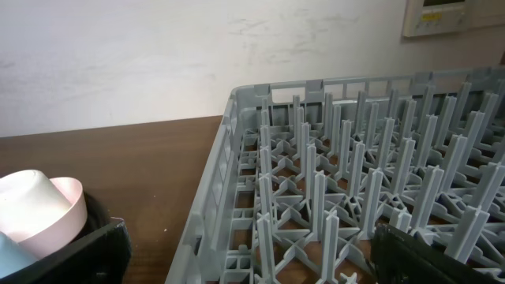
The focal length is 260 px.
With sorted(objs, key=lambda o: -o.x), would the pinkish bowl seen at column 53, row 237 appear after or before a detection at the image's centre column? after
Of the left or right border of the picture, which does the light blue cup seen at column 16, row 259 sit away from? right
